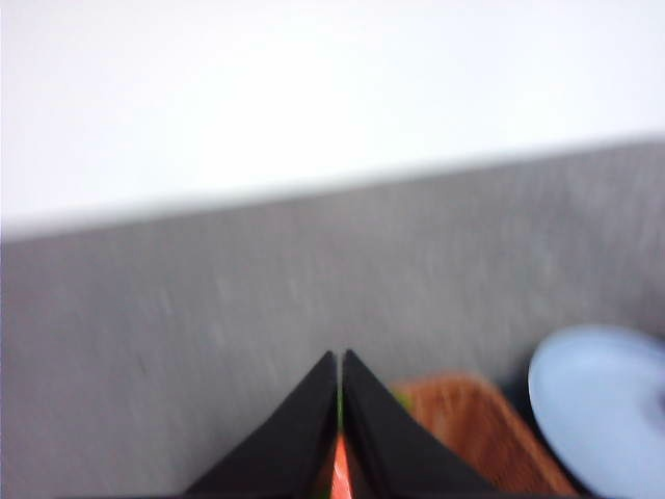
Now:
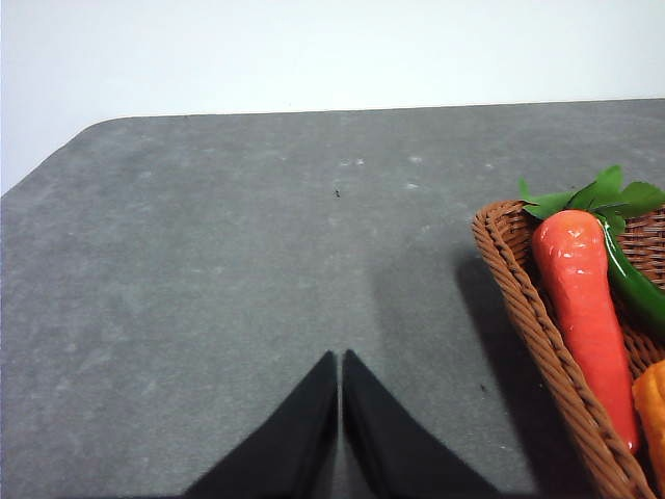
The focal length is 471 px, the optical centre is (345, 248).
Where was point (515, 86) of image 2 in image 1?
[321, 180]
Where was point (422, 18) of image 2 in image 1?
[221, 130]
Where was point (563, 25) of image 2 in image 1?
[355, 128]
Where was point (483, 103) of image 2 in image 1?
[294, 196]
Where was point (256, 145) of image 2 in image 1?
[50, 287]
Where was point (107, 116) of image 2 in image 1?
out of view
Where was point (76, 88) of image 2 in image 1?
out of view
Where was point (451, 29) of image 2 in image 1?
[252, 138]
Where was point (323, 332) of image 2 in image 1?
out of view
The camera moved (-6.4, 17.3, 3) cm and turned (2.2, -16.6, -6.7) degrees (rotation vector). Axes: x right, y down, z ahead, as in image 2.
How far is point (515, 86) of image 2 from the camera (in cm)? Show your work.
Match in image 1: (321, 180)
Lens distortion: small
With the camera's turn undone = (321, 180) rotated by (-2.2, 16.6, 6.7) degrees = (467, 202)
Shift in y = 202 - 86 = 116 px
Pixels from centre = 202 - 248 = -46 px
Depth = (focal length * move down - pixels from centre * move ahead) / shift = (471 * 17.3 - (-46) * 3) / 116 = (8148.3 - (-138)) / 116 = 8286.3 / 116 = 71.4 cm
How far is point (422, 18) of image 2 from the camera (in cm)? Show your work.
Match in image 1: (221, 130)
Lens distortion: small
With the camera's turn undone = (221, 130) rotated by (-2.2, 16.6, 6.7) degrees = (373, 147)
Shift in y = 147 - 18 = 129 px
Pixels from centre = 147 - 248 = -101 px
Depth = (focal length * move down - pixels from centre * move ahead) / shift = (471 * 17.3 - (-101) * 3) / 129 = (8148.3 - (-303)) / 129 = 8451.3 / 129 = 65.5 cm
